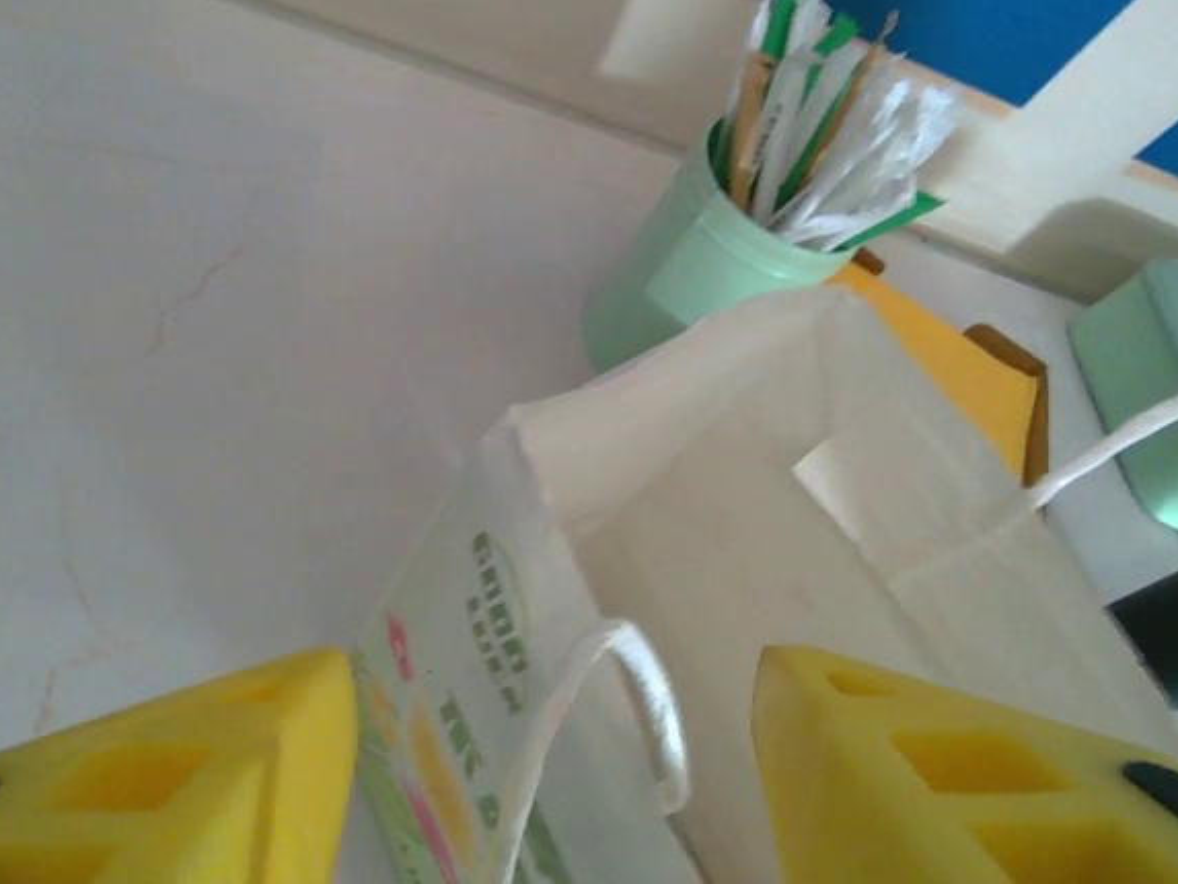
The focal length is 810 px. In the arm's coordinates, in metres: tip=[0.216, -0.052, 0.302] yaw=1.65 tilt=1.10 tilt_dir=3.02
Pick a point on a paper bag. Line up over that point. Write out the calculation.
Paper bag: pixel (786, 517)
Where the gripper would land: (282, 872)
Offset right in the picture ≈ 0.116 m
Offset up in the picture ≈ 0.086 m
Picture right, in the arm's axes = (cos(yaw), sin(yaw)) = (cos(1.65), sin(1.65)) = (-0.079, 0.997)
Picture up, in the arm's axes = (-sin(yaw), cos(yaw)) = (-0.997, -0.079)
Move = offset right · picture right + offset up · picture up = 0.116 · (-0.079, 0.997) + 0.086 · (-0.997, -0.079) = (-0.095, 0.109) m
Target = tip + move = (0.216, -0.052) + (-0.095, 0.109) = (0.121, 0.057) m
Distance to move = √((-0.095)² + 0.109²) = 0.145 m
Lined up already (within 0.02 m)? 0.145 ≥ 0.02, so no
